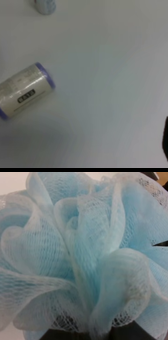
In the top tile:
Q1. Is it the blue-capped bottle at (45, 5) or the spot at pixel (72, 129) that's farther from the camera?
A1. the blue-capped bottle at (45, 5)

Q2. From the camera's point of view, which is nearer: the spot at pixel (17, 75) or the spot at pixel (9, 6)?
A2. the spot at pixel (17, 75)

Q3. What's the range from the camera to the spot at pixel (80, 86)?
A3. 43.7 cm

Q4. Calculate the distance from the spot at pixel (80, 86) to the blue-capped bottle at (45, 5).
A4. 21.9 cm

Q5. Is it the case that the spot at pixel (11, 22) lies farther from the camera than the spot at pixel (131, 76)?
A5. yep

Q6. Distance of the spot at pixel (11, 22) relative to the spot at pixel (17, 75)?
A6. 20.6 cm

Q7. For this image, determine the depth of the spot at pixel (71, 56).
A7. 47.5 cm

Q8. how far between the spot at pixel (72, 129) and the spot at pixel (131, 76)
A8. 15.8 cm

